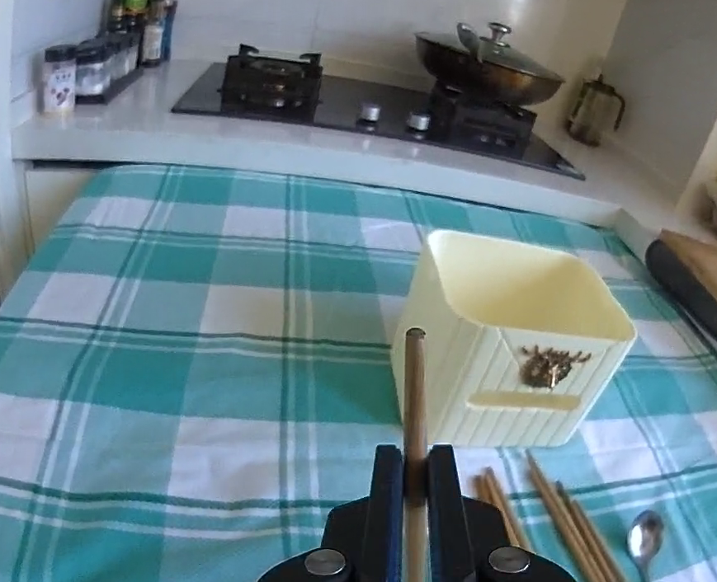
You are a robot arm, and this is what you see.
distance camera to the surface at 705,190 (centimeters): 88.8
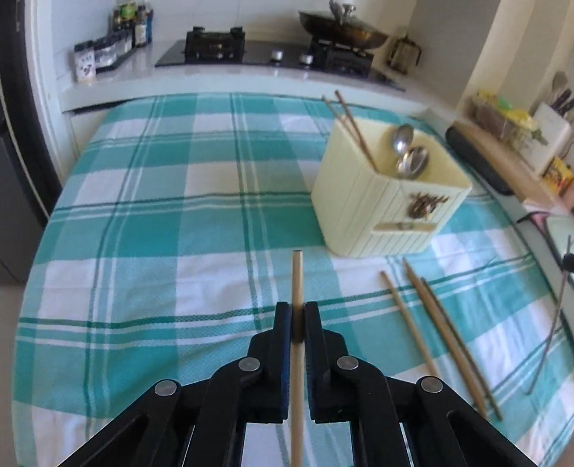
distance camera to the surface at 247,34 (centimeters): 88.2
